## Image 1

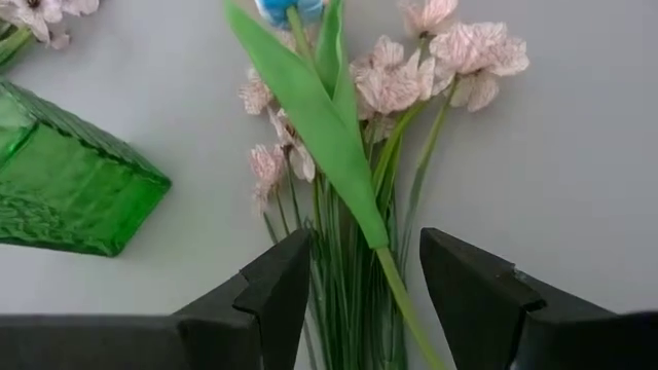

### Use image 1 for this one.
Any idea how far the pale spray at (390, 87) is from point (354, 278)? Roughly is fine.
approx. 8 cm

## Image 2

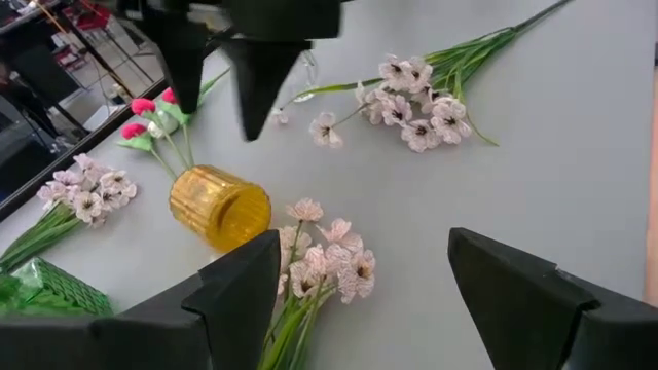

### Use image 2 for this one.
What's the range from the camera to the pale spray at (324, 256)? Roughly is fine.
approx. 19 cm

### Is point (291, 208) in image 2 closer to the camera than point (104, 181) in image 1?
no

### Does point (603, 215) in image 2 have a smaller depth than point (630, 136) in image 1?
no

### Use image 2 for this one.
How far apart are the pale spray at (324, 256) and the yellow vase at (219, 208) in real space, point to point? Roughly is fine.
approx. 10 cm

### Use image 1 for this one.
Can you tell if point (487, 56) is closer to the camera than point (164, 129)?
yes

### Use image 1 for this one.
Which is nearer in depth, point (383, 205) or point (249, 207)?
point (383, 205)

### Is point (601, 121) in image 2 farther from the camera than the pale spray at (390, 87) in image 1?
yes

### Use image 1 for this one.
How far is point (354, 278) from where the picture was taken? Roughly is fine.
approx. 13 cm

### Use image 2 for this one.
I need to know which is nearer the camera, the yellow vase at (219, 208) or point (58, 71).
the yellow vase at (219, 208)

